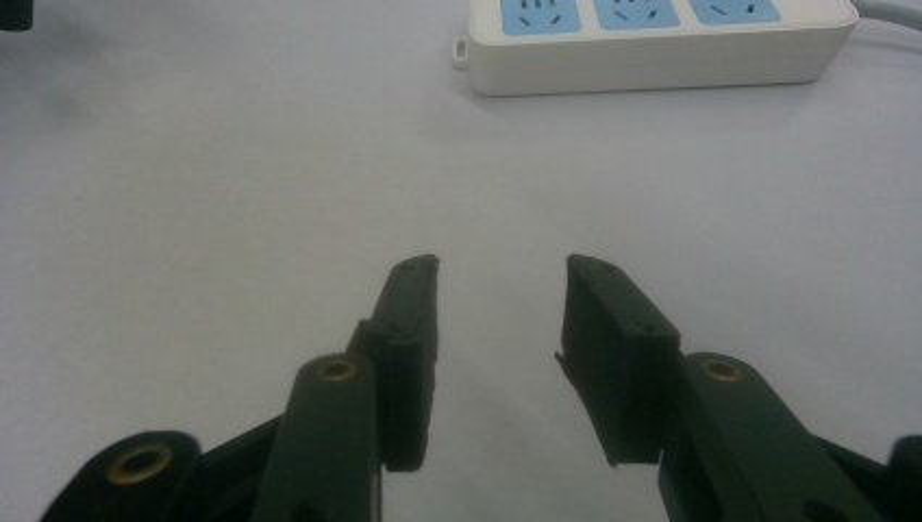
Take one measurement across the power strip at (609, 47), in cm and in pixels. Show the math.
Physical span ≈ 17.6 cm
Opposite edges: (453, 47), (840, 47)
Span in the image = 840 − 453 = 387 px
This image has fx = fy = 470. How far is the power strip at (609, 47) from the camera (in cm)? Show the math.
Distance = focal length × physical span / span in the image = 470 × 17.6 / 387 = 21.4 cm
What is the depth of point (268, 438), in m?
0.065
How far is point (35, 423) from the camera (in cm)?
15.4
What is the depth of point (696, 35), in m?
0.200
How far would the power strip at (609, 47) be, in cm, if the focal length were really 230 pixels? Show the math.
Distance = focal length × physical span / span in the image = 230 × 17.6 / 387 = 10.5 cm
